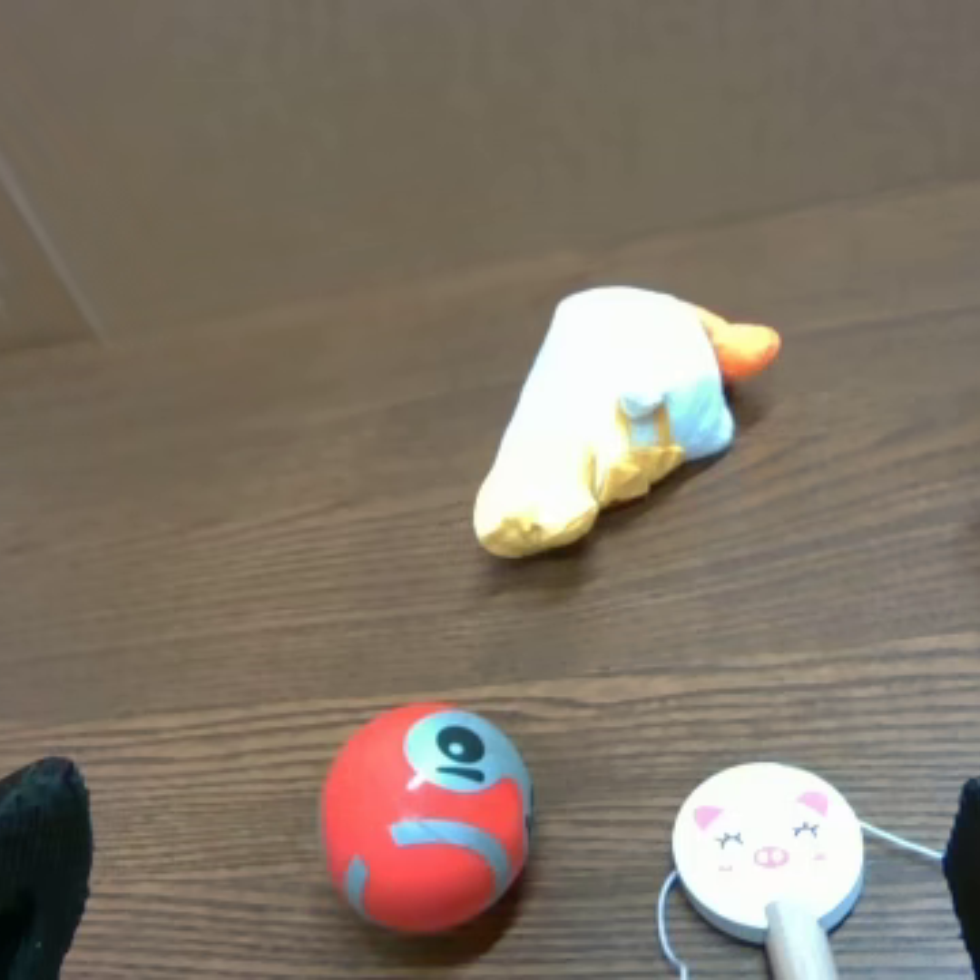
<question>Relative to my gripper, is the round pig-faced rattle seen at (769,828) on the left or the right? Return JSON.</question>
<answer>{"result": "right"}</answer>
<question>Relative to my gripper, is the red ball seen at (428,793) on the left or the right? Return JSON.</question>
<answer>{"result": "left"}</answer>
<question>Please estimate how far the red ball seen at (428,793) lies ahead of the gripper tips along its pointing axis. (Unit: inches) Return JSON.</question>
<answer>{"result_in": 3.7}</answer>
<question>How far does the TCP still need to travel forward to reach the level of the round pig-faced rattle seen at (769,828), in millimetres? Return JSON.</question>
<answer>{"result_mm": 105}</answer>
